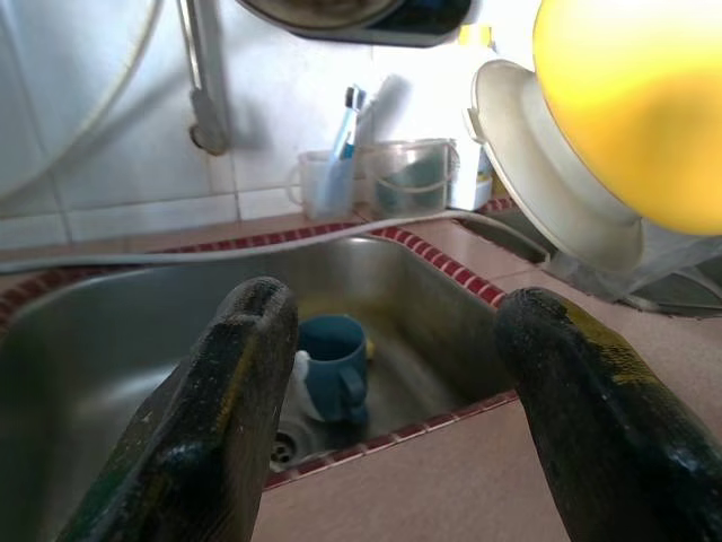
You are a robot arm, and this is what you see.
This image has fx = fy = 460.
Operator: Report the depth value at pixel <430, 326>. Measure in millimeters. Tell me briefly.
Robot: In camera coordinates, pixel <430, 326> has a depth of 503 millimeters.
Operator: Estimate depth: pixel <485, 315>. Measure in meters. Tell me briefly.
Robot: In camera coordinates, pixel <485, 315> has a depth of 0.415 meters.
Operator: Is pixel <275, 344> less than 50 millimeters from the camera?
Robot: nope
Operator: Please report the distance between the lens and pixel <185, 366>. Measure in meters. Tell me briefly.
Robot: Looking through the camera, pixel <185, 366> is about 0.068 meters away.
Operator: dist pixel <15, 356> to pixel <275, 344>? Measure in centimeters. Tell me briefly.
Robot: From pixel <15, 356> to pixel <275, 344> it is 40.3 centimeters.
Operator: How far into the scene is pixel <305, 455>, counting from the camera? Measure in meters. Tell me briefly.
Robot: Pixel <305, 455> sits 0.448 meters from the camera.
